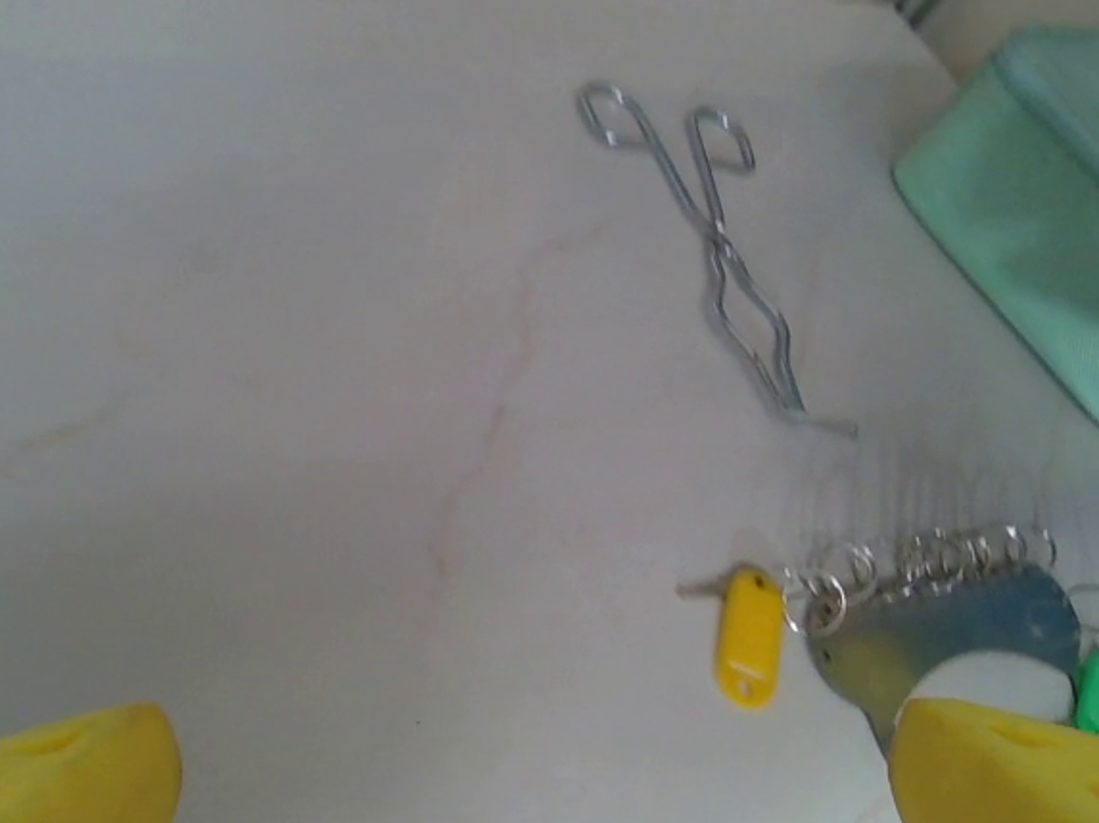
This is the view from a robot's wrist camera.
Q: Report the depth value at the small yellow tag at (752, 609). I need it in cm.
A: Approximately 25.9 cm
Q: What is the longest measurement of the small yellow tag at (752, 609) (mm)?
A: Approximately 48 mm
